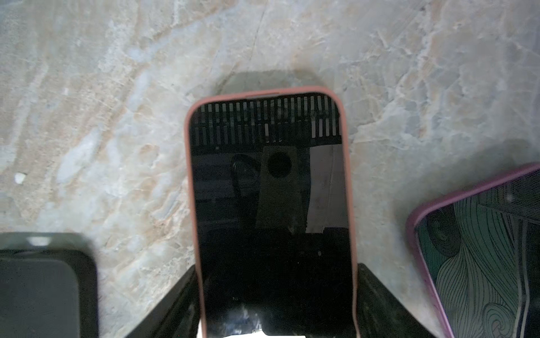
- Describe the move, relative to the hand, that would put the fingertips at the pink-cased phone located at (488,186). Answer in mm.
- 94 millimetres right, 43 millimetres up, 8 millimetres forward
